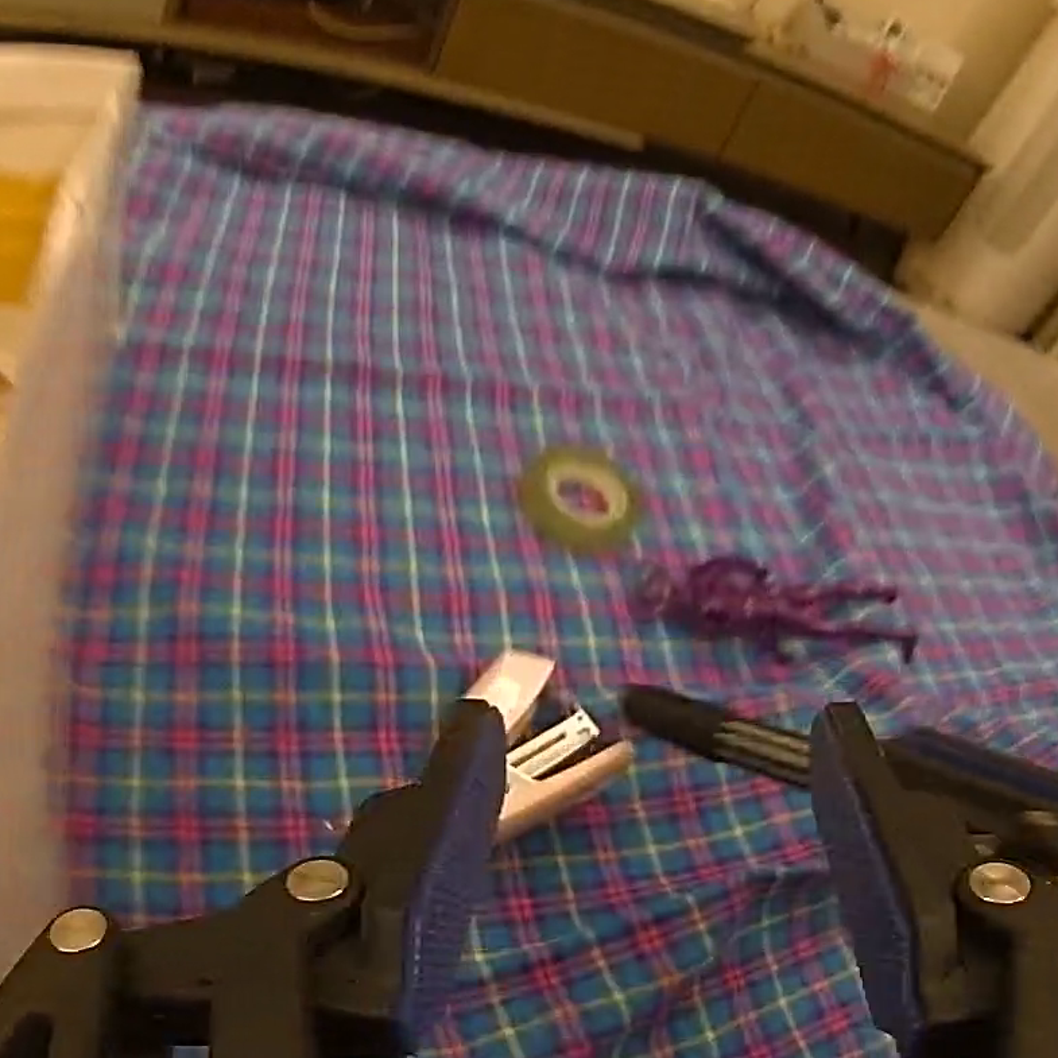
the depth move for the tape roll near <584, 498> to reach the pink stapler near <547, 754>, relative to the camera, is closer
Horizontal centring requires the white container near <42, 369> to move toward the right.
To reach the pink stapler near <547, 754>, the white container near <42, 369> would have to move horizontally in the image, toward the right.
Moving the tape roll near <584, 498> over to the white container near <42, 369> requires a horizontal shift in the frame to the left.
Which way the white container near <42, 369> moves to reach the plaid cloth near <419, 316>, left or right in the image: right.
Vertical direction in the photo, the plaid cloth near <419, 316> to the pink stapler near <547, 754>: down.
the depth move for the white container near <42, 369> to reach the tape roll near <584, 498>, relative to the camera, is farther
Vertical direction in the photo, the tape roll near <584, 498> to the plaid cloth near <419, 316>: up.
